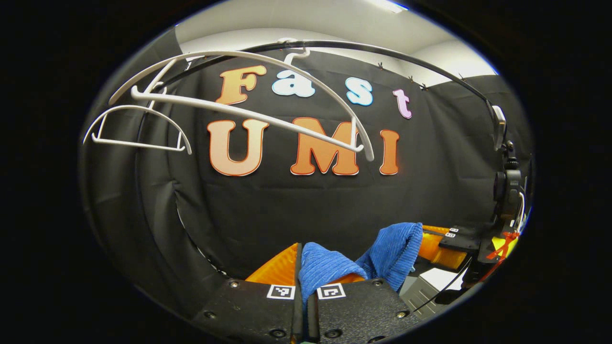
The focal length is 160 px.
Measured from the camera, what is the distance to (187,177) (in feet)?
2.081

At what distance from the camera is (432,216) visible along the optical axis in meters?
0.815

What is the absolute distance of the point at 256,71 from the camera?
0.634 m

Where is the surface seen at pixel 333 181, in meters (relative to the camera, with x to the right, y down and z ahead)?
(0.131, 0.039, 0.715)

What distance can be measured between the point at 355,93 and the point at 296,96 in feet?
1.091

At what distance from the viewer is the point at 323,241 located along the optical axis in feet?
2.487

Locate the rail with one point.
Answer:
(392, 50)

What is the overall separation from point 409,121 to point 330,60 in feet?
2.078

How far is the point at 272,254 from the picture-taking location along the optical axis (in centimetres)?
75.0

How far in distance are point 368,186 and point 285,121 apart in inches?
21.65

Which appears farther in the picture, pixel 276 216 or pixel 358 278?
pixel 276 216

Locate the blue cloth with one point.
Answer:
(389, 248)

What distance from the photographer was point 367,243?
78.7cm

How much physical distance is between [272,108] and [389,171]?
27.85 inches

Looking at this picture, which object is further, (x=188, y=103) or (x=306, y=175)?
(x=306, y=175)

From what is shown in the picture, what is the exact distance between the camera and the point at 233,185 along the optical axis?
2.245 feet

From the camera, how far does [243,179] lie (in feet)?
2.245

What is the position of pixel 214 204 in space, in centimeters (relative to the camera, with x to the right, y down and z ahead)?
(-47.9, 17.8, 68.9)

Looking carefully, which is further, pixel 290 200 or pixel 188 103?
pixel 290 200
